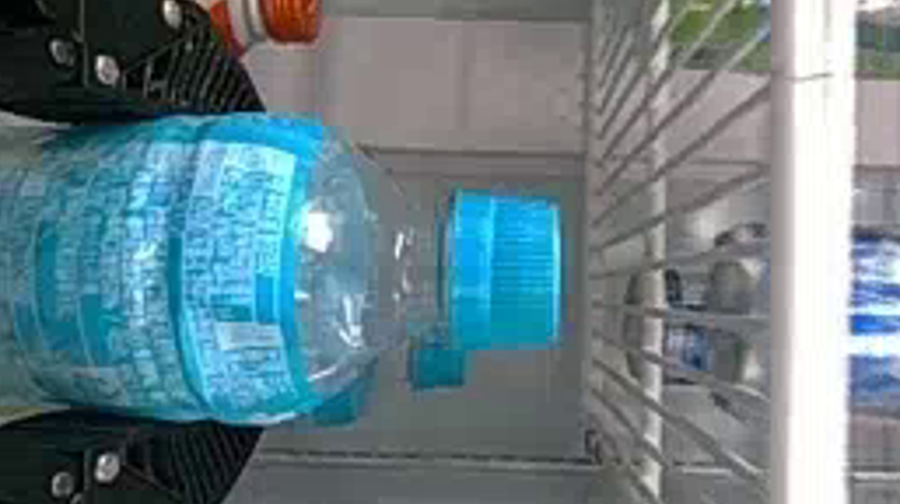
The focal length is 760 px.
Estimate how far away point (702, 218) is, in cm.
49.3
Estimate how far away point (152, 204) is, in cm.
13.5
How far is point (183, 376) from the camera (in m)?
0.134
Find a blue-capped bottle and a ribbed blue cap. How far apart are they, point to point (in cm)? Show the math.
Blue-capped bottle: pixel (173, 271), depth ≈ 13.2 cm
Ribbed blue cap: pixel (502, 278), depth ≈ 15.2 cm
Offset in the image plane ≈ 5.7 cm
Depth offset = 15.2 − 13.2 = 2.0 cm
Total distance = √(offset in the image plane² + depth offset²) = √(5.7² + 2.0²) = 6.0 cm
